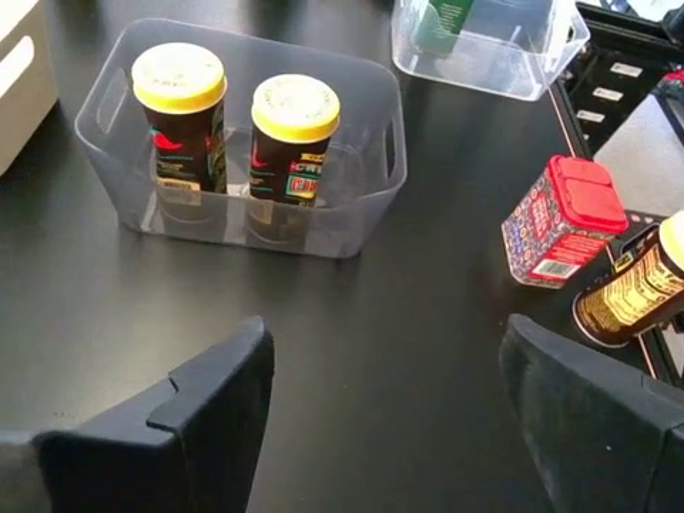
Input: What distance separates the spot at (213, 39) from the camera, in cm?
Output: Approx. 33.3 cm
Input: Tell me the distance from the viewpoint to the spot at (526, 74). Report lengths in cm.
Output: Approx. 49.8 cm
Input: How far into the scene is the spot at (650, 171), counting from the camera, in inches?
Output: Approx. 79.6 in
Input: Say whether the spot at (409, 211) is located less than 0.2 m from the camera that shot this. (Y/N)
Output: N
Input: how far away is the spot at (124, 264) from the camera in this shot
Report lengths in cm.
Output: Approx. 30.6 cm
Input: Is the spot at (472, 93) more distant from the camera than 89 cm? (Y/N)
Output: N
